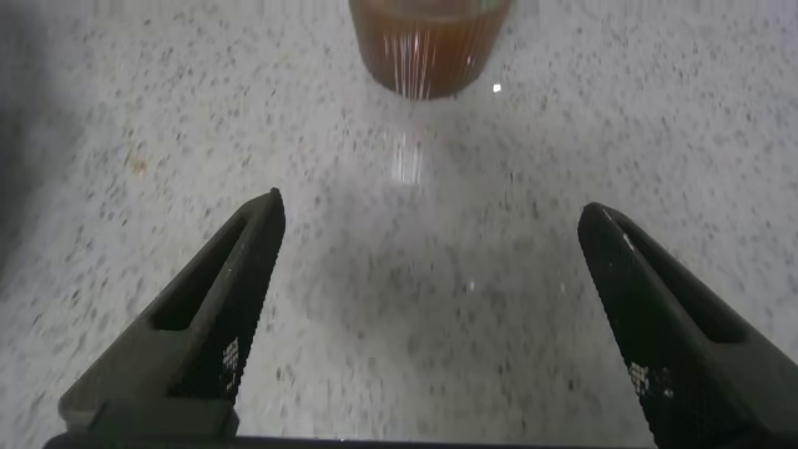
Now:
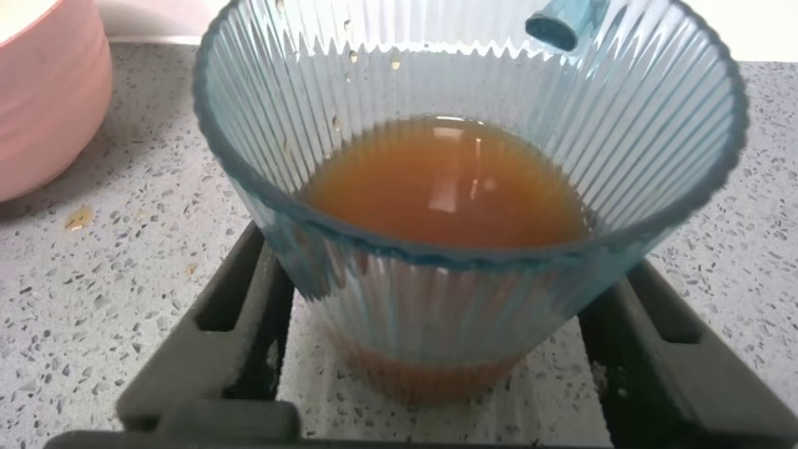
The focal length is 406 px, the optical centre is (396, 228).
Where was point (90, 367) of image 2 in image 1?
[206, 69]
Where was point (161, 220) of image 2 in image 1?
out of view
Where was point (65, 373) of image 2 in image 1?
[191, 72]
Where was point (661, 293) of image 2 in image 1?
on the gripper
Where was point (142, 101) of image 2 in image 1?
out of view
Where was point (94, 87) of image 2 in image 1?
out of view
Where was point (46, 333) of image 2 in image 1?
[172, 49]
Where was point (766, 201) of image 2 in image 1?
out of view
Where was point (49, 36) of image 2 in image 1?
out of view
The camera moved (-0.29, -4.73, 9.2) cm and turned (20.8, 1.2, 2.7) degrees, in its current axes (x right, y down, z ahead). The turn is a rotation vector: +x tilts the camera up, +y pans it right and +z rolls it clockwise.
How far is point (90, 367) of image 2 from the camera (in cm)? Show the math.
Same point in image 1: (206, 69)
Lens distortion: small
Corrected for the turn = (206, 69) rotated by (-20.8, -1.2, -2.7) degrees = (205, 232)
Shift in y = 232 - 367 = -135 px
Pixels from centre = 232 - 228 = 4 px
Depth = (focal length * move down - pixels from centre * move ahead) / shift = (406 * (-4.73) - 4 * 9.2) / (-135) = (-1920.38 - 36.8) / (-135) = -1957.18 / (-135) = 14.5 cm
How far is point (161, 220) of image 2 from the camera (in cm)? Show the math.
Same point in image 1: out of view, so can't triangulate
Estimated depth ~ 17.8 cm
